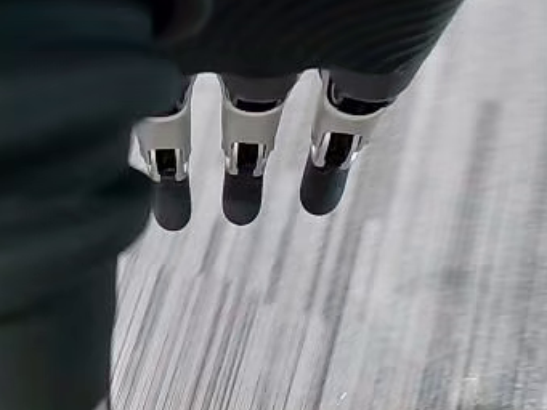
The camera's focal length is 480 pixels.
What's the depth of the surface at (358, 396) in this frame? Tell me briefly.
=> Its depth is about 21.6in.
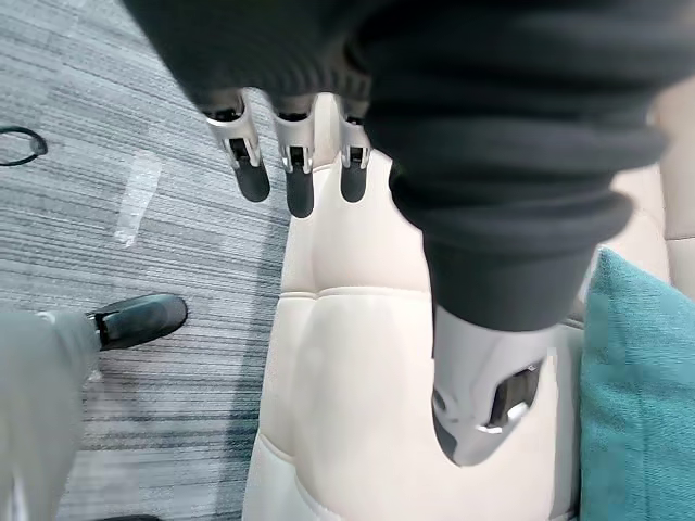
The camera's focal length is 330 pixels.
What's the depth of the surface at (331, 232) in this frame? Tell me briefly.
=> Its depth is about 15.6in.
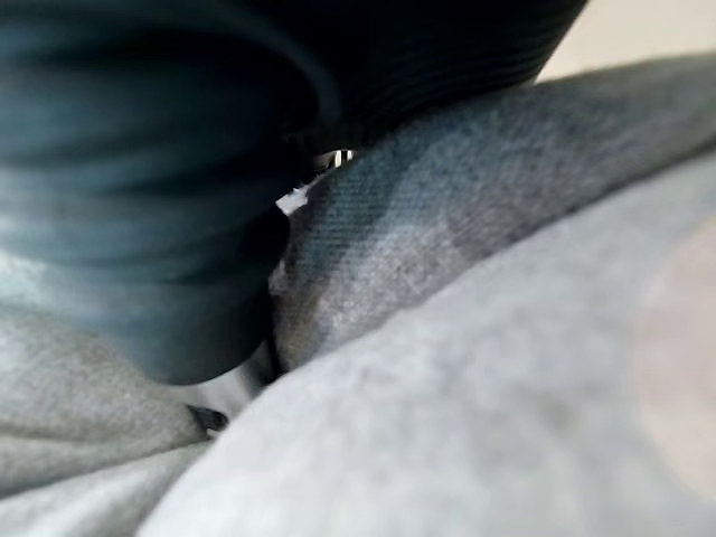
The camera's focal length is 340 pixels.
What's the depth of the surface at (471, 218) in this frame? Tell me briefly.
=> Its depth is about 3.2in.
